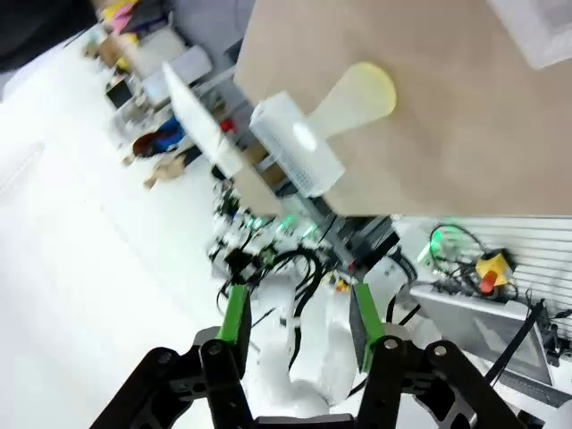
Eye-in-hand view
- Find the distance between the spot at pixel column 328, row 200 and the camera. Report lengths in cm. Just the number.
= 109
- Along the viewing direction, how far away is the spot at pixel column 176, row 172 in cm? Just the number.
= 459
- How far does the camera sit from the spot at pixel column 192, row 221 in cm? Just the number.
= 491
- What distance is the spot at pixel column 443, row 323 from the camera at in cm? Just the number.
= 112
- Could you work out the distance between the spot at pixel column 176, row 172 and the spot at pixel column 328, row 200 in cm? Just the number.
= 399
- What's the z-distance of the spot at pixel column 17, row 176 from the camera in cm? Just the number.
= 385
